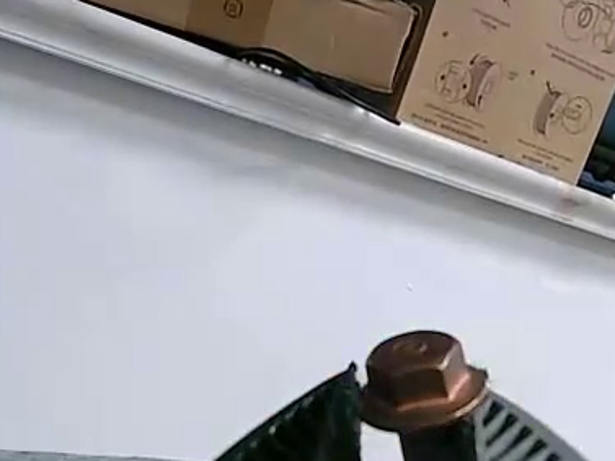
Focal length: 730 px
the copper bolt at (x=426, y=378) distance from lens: 110 mm
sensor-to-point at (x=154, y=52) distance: 414 mm
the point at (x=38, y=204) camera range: 424 mm
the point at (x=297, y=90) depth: 447 mm
